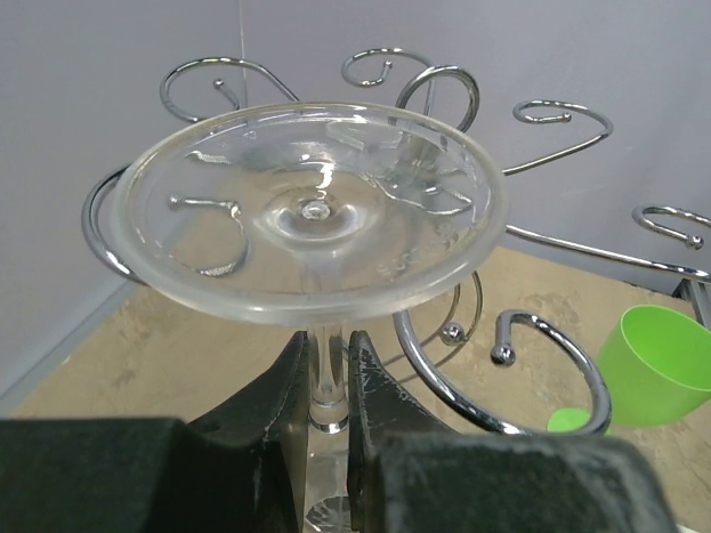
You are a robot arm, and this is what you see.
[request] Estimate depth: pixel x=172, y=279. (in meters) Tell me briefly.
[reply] Around 0.068 m.
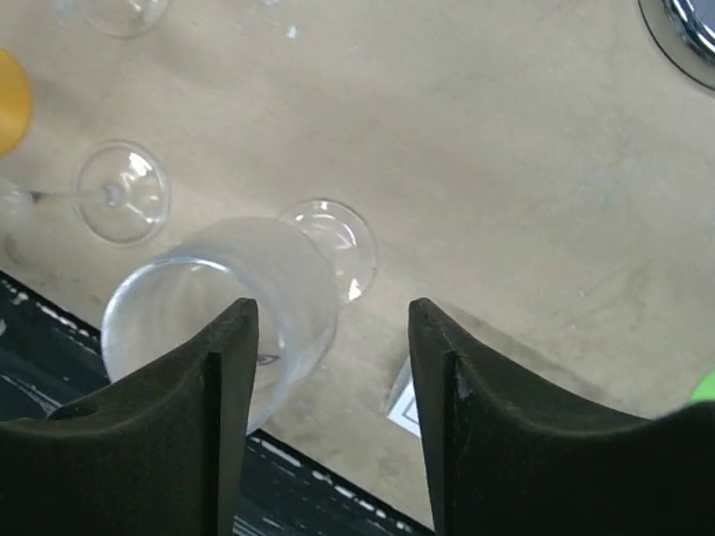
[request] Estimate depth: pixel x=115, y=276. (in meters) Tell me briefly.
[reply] Around 0.354 m.
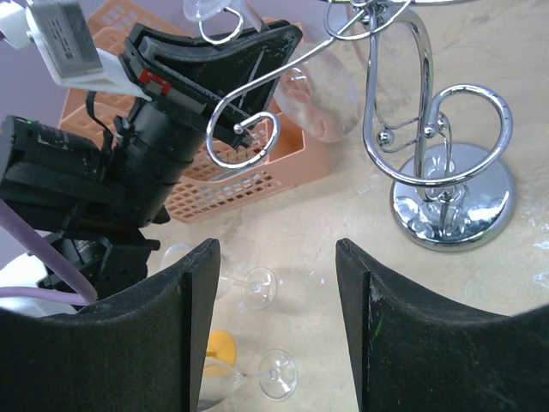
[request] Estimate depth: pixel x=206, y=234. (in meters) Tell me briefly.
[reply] Around 0.656 m.
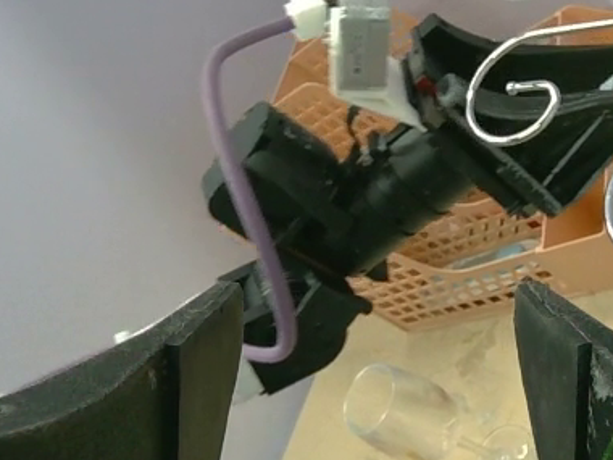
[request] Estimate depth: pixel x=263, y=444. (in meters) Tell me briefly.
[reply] Around 0.895 m.
